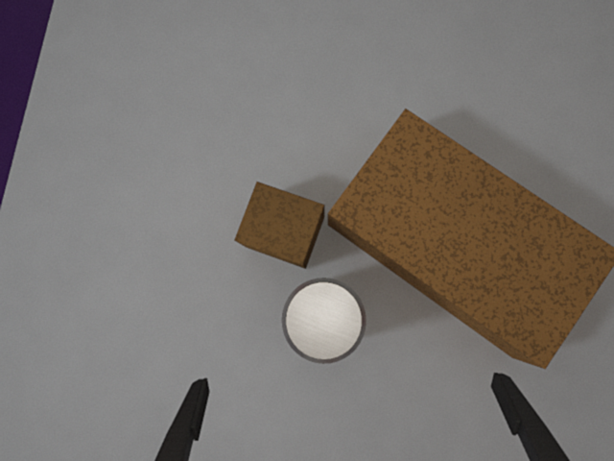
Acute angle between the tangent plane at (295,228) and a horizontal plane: 0 deg
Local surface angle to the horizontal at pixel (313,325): 0 deg
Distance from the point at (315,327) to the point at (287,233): 101 mm
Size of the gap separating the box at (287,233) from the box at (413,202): 6 mm
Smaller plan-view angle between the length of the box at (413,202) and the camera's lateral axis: 36 deg
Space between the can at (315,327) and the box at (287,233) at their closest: 17 mm
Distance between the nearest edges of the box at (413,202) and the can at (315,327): 44 mm
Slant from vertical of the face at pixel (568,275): 90 deg
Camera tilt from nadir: 8 deg
